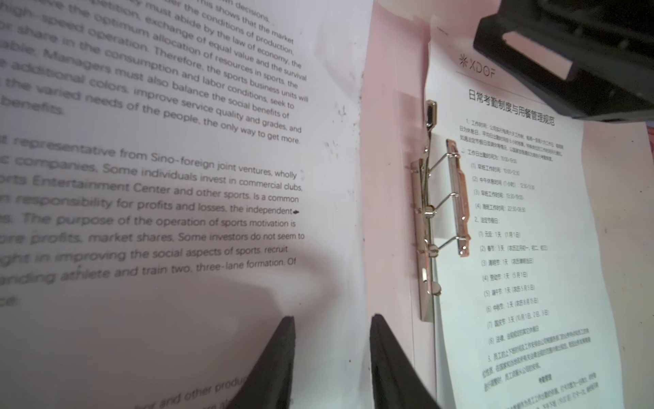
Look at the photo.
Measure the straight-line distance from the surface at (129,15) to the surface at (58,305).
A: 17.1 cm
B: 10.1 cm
B
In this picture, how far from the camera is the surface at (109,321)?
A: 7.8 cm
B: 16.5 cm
A
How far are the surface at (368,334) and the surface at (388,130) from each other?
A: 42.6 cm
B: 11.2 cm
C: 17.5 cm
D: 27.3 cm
B
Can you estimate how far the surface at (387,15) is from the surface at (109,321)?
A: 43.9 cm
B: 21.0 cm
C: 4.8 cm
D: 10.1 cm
B
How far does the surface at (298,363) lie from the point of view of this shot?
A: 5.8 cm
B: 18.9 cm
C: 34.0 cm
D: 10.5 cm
D
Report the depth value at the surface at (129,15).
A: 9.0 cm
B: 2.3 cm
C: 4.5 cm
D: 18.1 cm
A
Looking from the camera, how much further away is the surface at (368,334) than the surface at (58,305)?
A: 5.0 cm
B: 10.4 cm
A
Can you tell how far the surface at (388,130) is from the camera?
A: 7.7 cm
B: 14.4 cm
B
